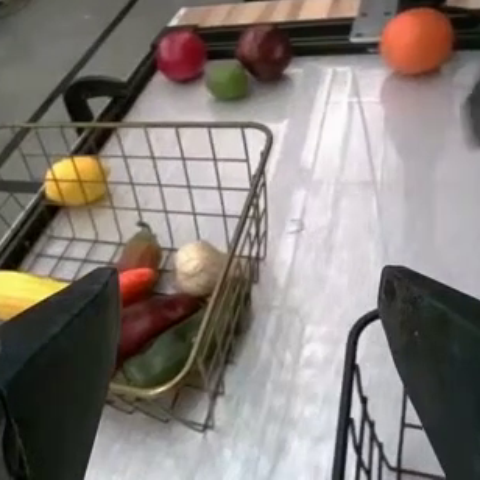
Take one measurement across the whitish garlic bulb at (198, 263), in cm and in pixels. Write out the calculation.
Actual size ~ 4.5 cm
Edge pixels: (186, 292), (207, 242)
Size in pixels = sqrt((207 - 186)**2 + (292 - 242)**2) = 54 px
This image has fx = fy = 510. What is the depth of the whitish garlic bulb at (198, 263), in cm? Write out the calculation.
Depth = focal length * actual size / size in pixels = 510 * 4.5 / 54 = 42.5 cm
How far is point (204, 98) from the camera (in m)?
0.67
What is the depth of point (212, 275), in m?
0.40
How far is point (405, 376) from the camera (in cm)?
9.5
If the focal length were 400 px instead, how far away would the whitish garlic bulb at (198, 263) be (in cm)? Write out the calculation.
Depth = focal length * actual size / size in pixels = 400 * 4.5 / 54 = 33.3 cm
